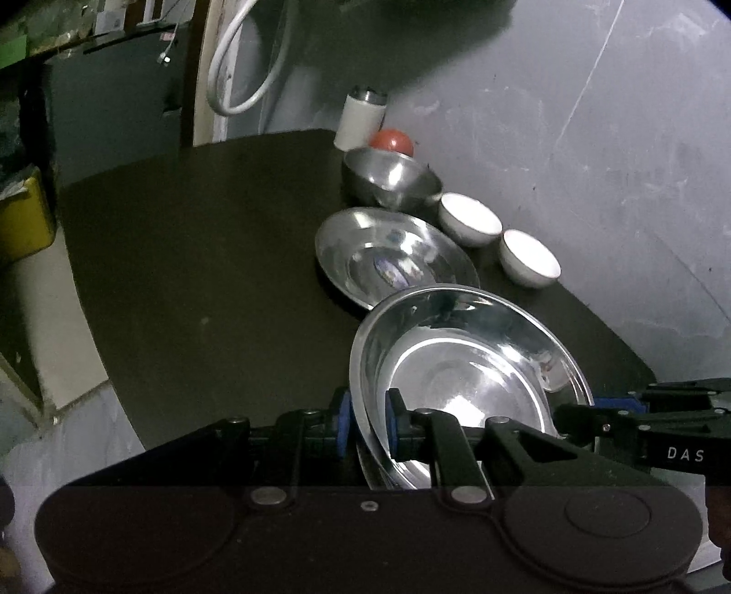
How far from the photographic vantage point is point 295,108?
2.053 feet

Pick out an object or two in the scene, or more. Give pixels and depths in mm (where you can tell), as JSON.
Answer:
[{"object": "steel bowl", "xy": [393, 178], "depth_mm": 422}, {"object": "yellow bin", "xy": [23, 215]}, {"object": "dark table", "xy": [206, 256], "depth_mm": 278}, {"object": "wide steel plate", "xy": [466, 366], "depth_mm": 203}, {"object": "sticker", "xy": [392, 272], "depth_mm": 336}, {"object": "red ball", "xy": [392, 140], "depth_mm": 463}]

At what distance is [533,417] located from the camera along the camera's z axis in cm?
19.1

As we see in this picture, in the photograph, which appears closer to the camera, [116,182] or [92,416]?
[116,182]

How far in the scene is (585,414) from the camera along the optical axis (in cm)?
16.8

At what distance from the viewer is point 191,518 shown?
0.05 metres

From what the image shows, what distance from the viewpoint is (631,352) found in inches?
15.15

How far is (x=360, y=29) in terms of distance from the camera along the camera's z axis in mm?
442

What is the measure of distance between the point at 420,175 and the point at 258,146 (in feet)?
0.81

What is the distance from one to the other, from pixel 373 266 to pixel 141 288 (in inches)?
8.50

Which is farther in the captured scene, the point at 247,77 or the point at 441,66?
the point at 247,77

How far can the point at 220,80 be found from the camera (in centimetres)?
56.5

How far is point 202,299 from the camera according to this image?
0.814 feet

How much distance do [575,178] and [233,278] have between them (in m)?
0.42

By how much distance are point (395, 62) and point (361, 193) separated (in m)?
0.29

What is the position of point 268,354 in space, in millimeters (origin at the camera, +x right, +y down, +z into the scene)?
(-72, 27, 235)

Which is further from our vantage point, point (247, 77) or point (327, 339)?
point (247, 77)

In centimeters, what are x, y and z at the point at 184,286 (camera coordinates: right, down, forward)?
(-15.3, -2.4, 25.0)
